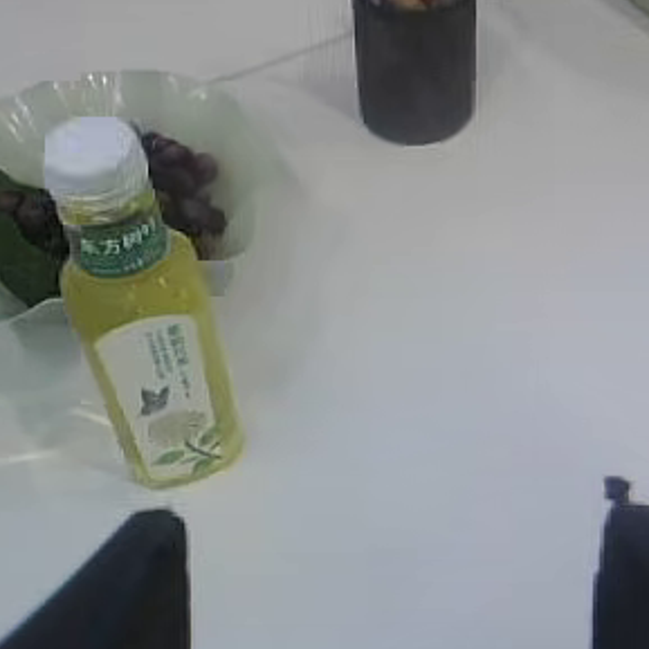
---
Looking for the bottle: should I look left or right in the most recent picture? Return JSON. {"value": "left"}
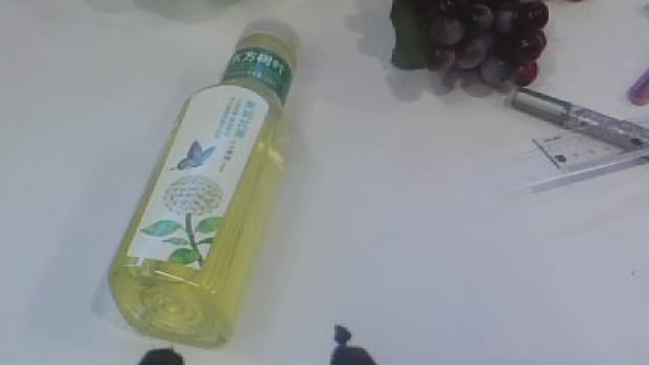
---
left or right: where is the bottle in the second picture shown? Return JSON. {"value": "left"}
